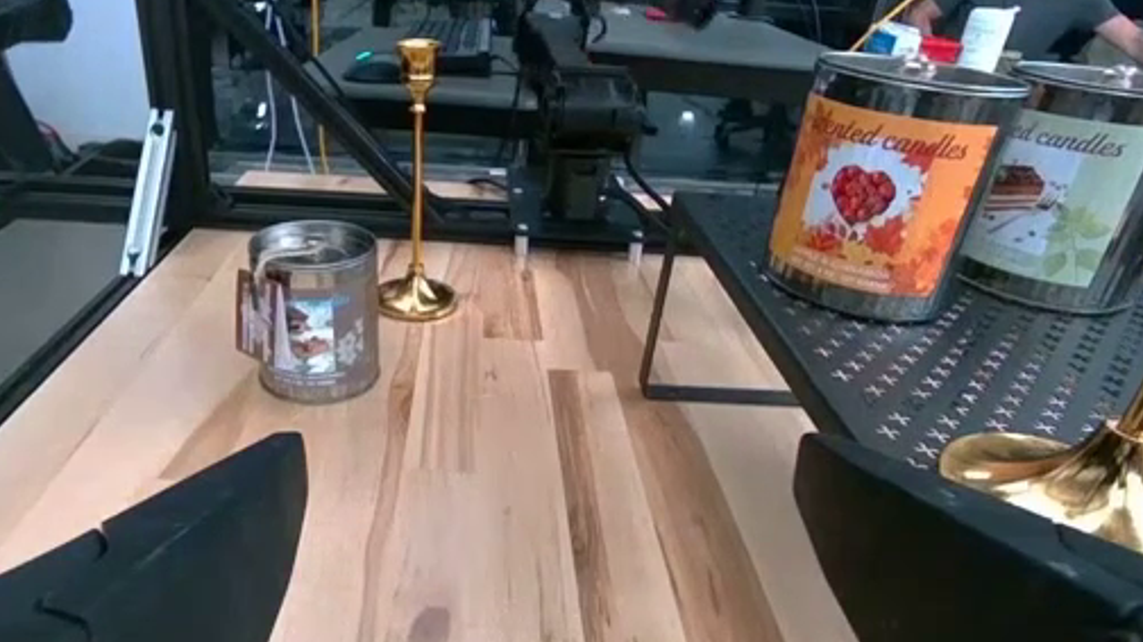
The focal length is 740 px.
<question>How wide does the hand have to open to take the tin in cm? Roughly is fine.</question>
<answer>8 cm</answer>
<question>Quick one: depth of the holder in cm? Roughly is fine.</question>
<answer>54 cm</answer>
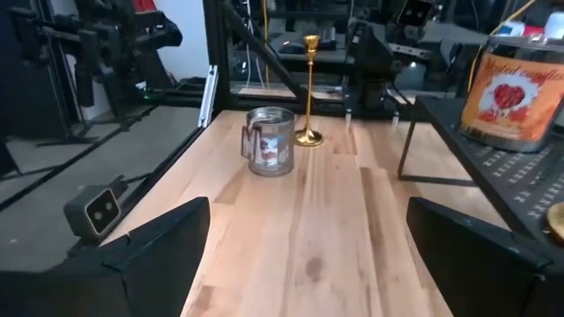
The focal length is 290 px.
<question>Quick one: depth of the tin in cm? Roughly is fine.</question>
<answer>43 cm</answer>
